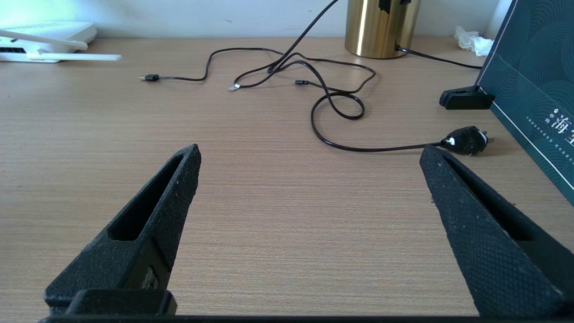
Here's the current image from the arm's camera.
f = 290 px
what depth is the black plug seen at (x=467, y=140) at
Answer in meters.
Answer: 0.295
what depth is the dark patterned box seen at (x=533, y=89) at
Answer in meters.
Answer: 0.301
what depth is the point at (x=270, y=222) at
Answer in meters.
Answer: 0.246
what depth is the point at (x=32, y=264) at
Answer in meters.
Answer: 0.220
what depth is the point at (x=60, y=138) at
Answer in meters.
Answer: 0.343
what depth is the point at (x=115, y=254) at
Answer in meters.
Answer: 0.068
